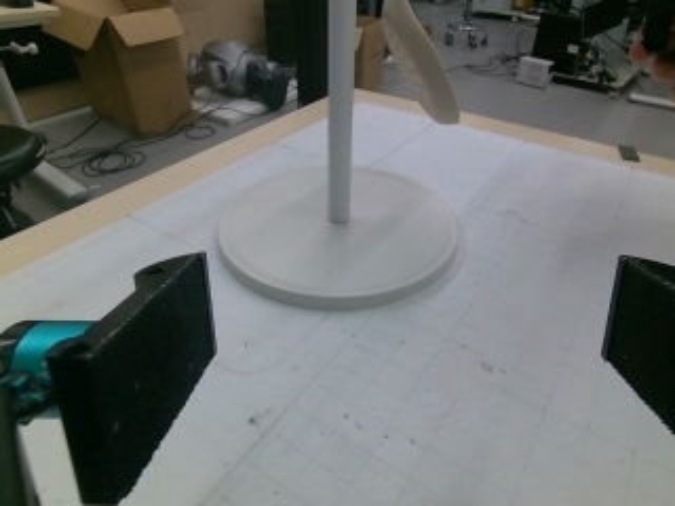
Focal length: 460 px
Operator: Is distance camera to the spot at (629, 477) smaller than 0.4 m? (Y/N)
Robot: Y.
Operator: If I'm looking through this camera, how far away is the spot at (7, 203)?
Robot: Looks like 1.064 m.
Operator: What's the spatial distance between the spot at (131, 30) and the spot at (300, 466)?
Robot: 2.002 m or so.
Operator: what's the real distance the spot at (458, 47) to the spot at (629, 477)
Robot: Best guess: 3.777 m.
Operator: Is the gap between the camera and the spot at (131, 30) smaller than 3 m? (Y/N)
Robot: Y.
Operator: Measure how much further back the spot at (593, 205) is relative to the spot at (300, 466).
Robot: That's about 0.210 m.
